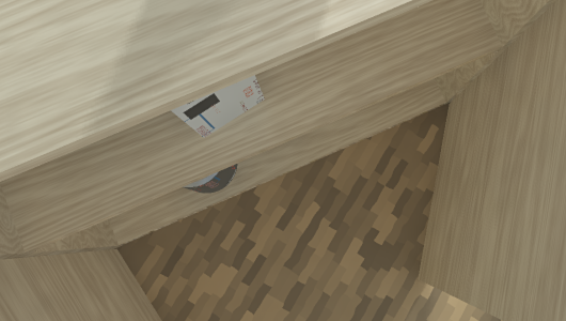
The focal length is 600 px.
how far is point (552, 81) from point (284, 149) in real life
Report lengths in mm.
407 mm
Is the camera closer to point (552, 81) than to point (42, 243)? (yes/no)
yes
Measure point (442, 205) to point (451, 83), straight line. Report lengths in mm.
144 mm
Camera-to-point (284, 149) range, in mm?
748 mm
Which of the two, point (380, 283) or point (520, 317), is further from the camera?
point (380, 283)
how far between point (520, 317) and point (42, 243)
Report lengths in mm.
375 mm
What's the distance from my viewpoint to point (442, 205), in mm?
667 mm
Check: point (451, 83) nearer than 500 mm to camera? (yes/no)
no
